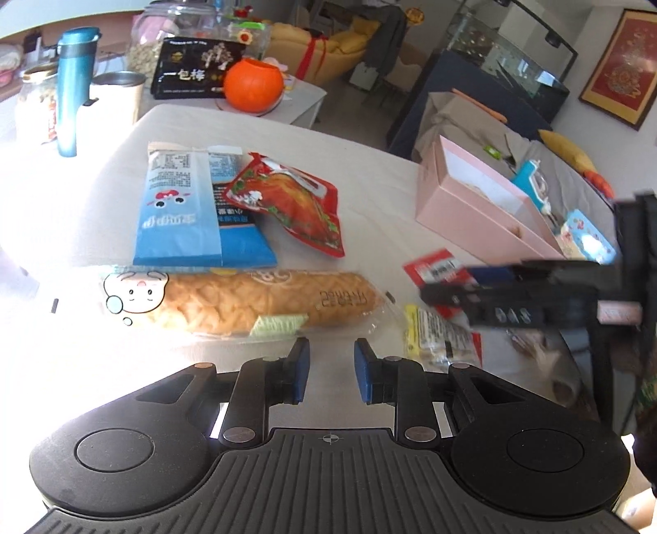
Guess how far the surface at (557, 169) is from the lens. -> 49.8 inches
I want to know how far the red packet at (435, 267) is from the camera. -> 10.9 inches
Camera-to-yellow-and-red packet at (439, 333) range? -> 8.6 inches
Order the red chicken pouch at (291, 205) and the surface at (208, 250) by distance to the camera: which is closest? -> the surface at (208, 250)
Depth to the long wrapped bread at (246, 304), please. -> 5.5 inches
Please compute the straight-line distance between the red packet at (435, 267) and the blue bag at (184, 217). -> 8.5 inches
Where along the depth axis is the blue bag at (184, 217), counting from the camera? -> 7.2 inches
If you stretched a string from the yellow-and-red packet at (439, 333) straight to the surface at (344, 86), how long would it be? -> 154.1 inches
